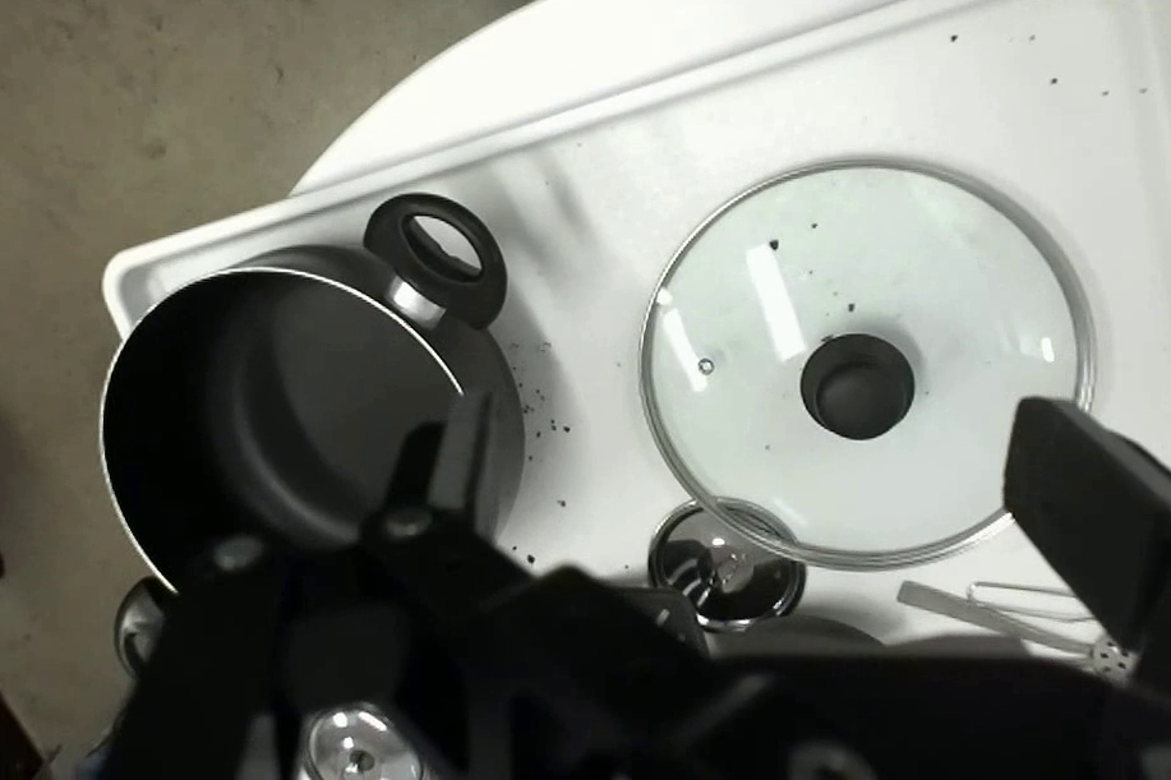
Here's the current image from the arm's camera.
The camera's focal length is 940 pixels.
Depth of the pot from the viewer? Answer: Somewhere near 630 millimetres.
Find the true width of the black knob. Answer: Roughly 58 millimetres.
Of the two, the lid located at 715,567 and the black knob, which is closest to the camera? Answer: That's the black knob.
